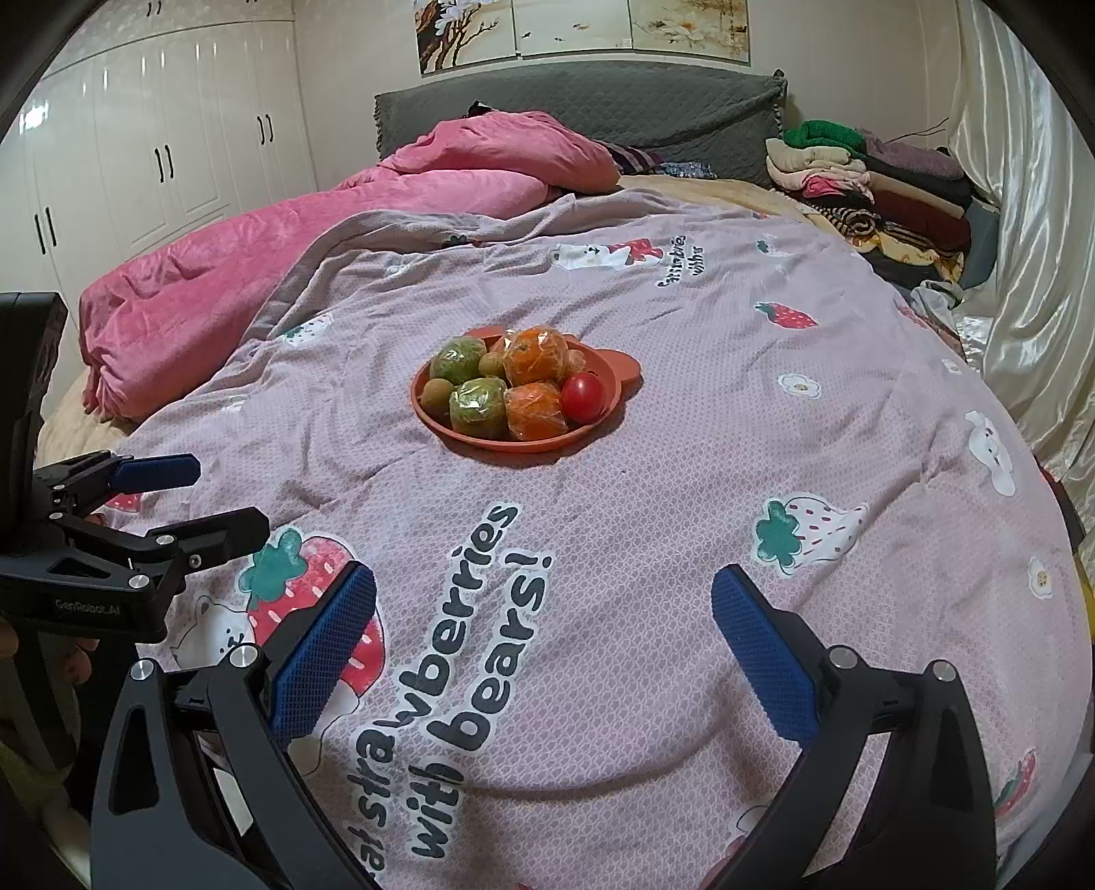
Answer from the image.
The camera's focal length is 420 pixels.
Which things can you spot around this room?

I can see a bed with a patterned sheet, a plate of produce, a pink duvet, folded textiles, wardrobes, a curtain, wall pictures and grippers.

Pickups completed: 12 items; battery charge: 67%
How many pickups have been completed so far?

So far, 12 items have been picked up.

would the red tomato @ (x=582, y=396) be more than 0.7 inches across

Yes

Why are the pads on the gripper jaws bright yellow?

The pads on the gripper jaws are actually blue, not yellow.

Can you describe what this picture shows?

A black gripper is held over a bed in a bedroom, facing a plate of fruit and vegetables, with a second gripper at the left.

